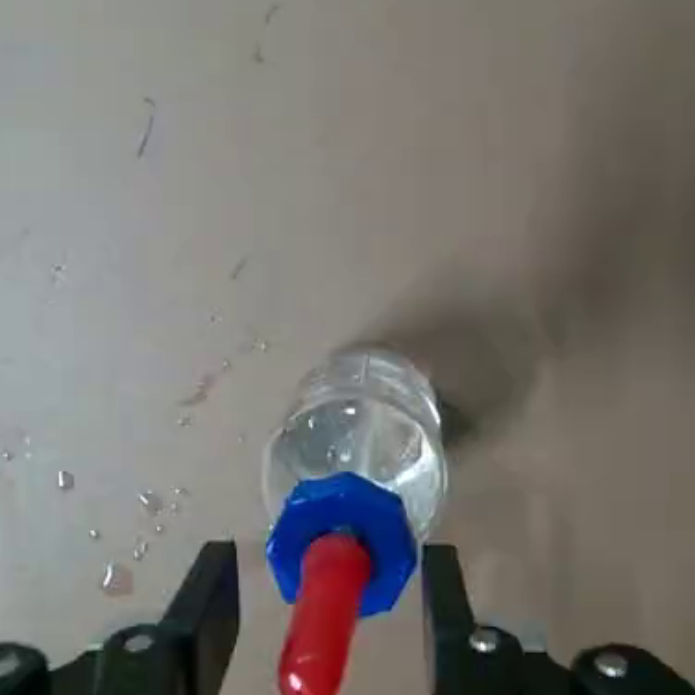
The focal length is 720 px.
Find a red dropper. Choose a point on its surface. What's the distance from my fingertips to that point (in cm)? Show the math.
Where the fingertips would meet: at (332, 577), depth ~ 15.6 cm
Red dropper: at (339, 568), depth ~ 15.7 cm
Ahead = object depth - fingertip depth = 15.7 - 15.6 = 0.1 cm
Right of the fingertips ~ 0.1 cm
Down from the fingertips ~ -0.2 cm
Straight-line distance = sqrt(ahead**2 + right**2 + down**2) = sqrt(0.1**2 + 0.1**2 + (-0.2)**2) = 0.2 cm
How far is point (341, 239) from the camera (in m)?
0.260
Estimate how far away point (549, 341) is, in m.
0.266
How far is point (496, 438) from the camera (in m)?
0.274
